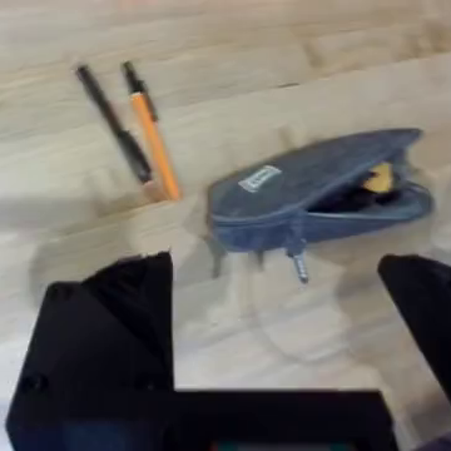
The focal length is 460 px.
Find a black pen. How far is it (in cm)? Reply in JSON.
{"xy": [132, 150], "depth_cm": 45.3}
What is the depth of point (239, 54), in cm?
49.8
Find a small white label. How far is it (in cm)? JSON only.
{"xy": [251, 183], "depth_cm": 44.4}
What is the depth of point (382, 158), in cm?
45.2
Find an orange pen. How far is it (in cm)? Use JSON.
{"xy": [140, 98], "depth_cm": 45.6}
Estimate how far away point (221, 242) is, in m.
0.48
